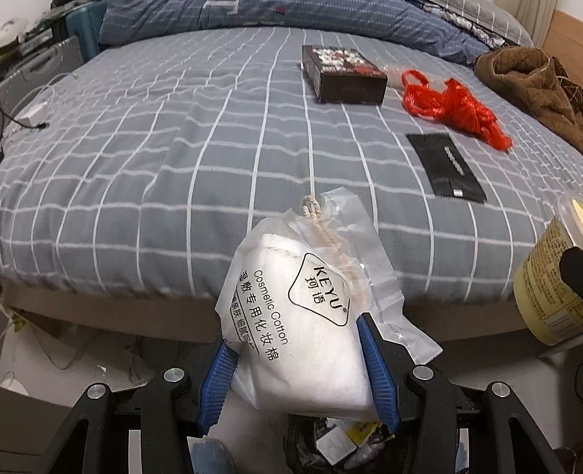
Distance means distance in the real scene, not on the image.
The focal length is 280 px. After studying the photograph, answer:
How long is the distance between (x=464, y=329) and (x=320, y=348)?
0.390m

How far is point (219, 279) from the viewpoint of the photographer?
20.5 cm

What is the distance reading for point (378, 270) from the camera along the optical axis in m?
0.128

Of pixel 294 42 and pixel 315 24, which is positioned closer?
pixel 294 42

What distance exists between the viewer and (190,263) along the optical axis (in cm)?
20.2

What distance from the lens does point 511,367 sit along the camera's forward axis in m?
0.576

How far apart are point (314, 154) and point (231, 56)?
406 mm

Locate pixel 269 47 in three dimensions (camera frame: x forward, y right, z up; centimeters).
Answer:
(54.5, -5.5, 45.9)

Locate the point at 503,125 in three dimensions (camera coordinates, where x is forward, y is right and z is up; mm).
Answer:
(389, 415, 231)

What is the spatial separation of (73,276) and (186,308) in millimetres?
130

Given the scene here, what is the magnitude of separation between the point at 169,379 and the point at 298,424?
0.339 meters

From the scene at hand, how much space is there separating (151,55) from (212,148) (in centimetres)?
60.7

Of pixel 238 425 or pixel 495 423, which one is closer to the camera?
pixel 495 423

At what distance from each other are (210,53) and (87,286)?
551mm

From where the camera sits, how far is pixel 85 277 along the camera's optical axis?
0.204m

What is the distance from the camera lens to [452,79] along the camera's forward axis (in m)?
0.275

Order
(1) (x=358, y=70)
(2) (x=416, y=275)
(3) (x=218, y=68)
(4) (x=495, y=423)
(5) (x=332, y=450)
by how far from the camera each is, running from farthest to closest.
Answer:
(5) (x=332, y=450) → (3) (x=218, y=68) → (1) (x=358, y=70) → (2) (x=416, y=275) → (4) (x=495, y=423)

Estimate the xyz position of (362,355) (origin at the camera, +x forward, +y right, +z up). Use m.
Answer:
(0.089, 0.025, -0.042)

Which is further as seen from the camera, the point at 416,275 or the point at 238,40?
the point at 238,40

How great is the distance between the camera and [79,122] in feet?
0.929

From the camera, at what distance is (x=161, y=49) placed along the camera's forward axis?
59.0 cm

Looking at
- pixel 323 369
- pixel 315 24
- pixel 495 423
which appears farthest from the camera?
pixel 315 24

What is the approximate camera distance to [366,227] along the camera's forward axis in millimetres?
133
